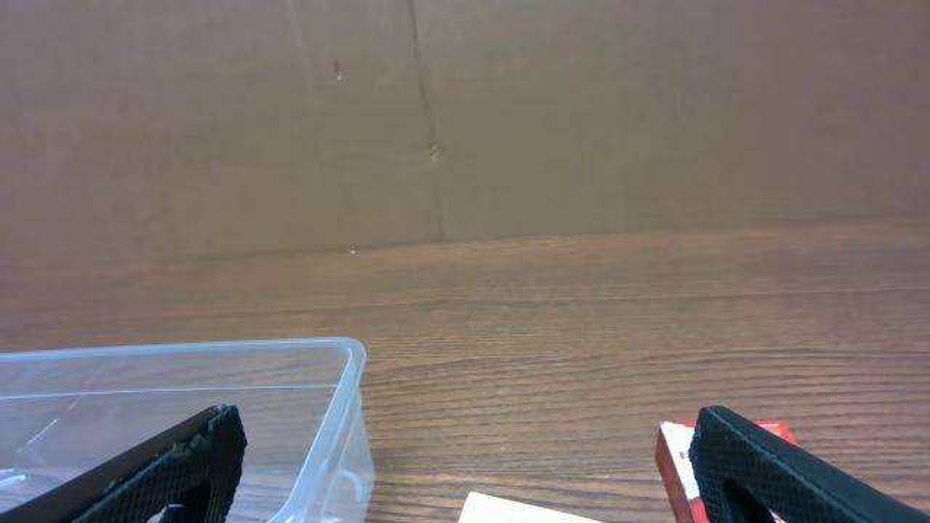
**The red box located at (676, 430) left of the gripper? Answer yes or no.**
no

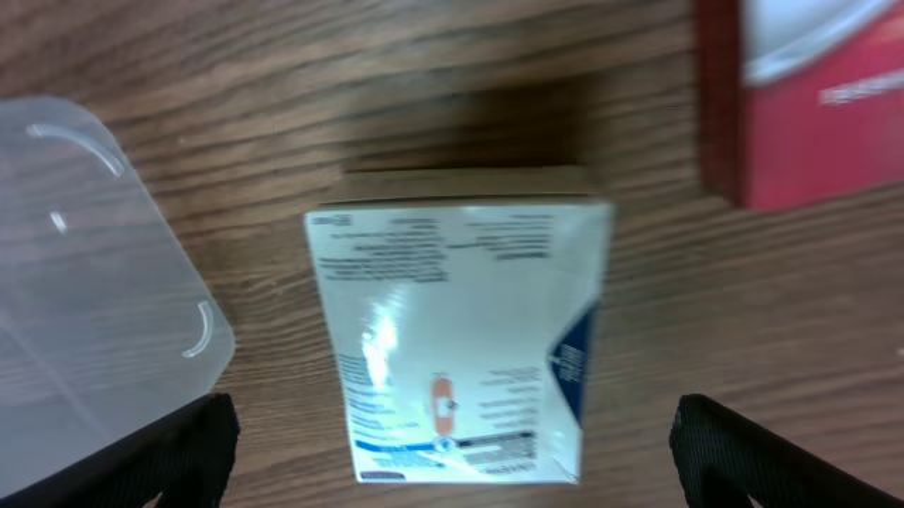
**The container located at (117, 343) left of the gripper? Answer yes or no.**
yes

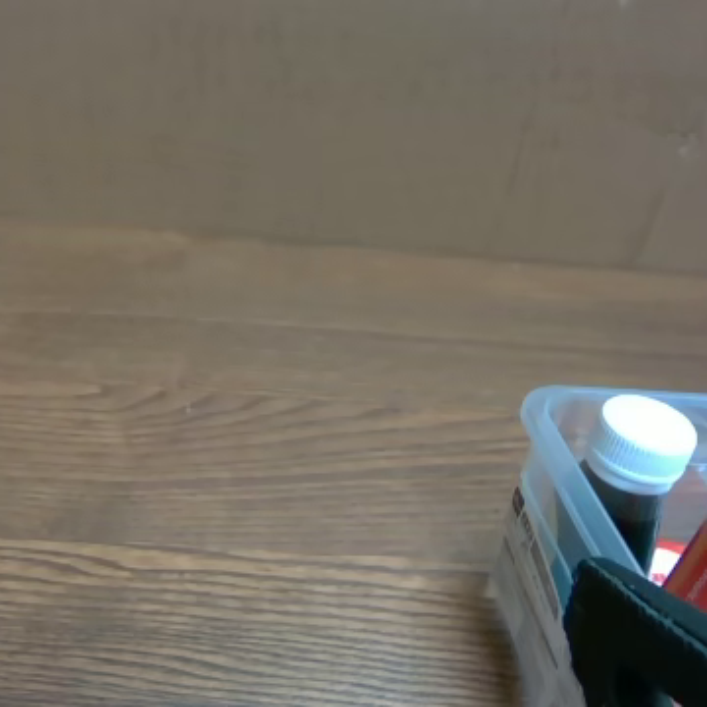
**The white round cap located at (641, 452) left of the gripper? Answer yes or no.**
no

